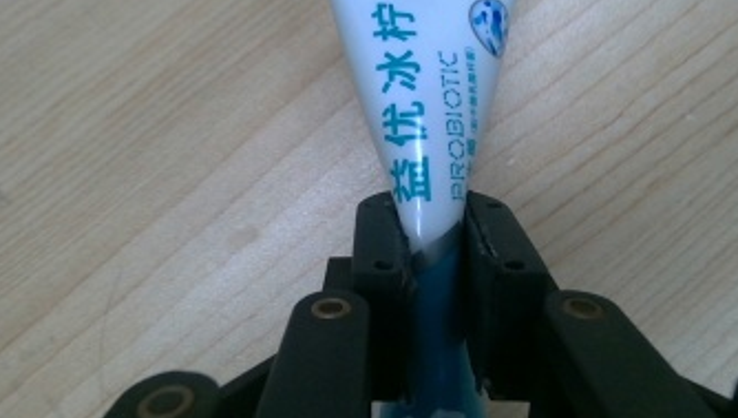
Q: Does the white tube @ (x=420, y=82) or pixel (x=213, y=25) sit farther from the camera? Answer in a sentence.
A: In terms of distance to the camera, between the white tube @ (x=420, y=82) and pixel (x=213, y=25) the larger belongs to pixel (x=213, y=25).
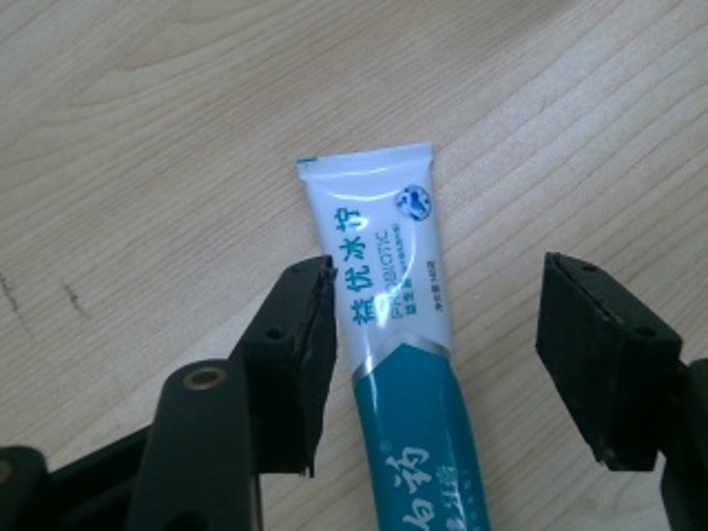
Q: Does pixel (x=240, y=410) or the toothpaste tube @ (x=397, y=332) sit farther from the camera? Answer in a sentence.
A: In terms of distance to the camera, between pixel (x=240, y=410) and the toothpaste tube @ (x=397, y=332) the larger belongs to the toothpaste tube @ (x=397, y=332).
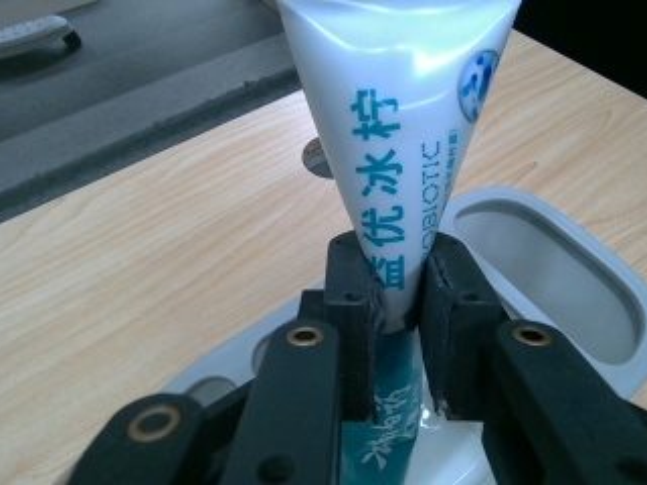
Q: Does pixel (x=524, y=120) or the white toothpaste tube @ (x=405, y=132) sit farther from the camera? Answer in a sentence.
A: In terms of distance to the camera, between pixel (x=524, y=120) and the white toothpaste tube @ (x=405, y=132) the larger belongs to pixel (x=524, y=120).
